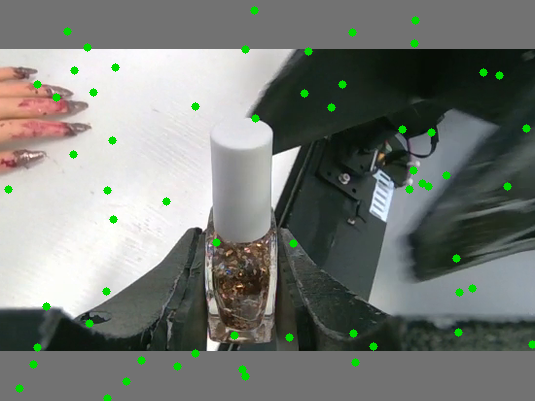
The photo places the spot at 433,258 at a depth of 3.5 inches.
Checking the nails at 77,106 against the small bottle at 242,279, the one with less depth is the small bottle.
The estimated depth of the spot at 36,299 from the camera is 13.3 inches.
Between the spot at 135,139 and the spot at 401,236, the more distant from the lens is the spot at 401,236.
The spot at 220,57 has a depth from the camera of 20.3 inches.
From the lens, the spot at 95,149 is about 15.9 inches away.
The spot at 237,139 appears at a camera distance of 4.0 inches.
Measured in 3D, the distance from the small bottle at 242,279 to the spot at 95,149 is 13.2 inches.
